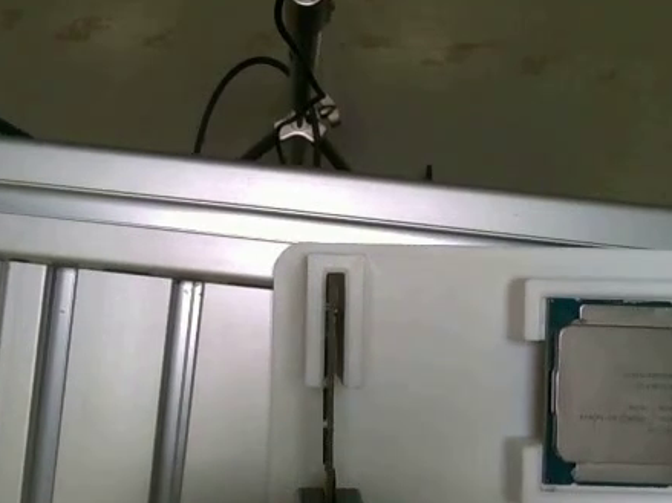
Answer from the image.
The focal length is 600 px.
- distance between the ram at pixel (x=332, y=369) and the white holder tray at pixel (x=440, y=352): 1.5 inches
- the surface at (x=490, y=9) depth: 45.1 inches
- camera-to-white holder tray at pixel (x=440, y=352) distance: 7.1 inches
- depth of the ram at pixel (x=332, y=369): 6.1 inches
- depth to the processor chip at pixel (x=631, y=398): 6.6 inches
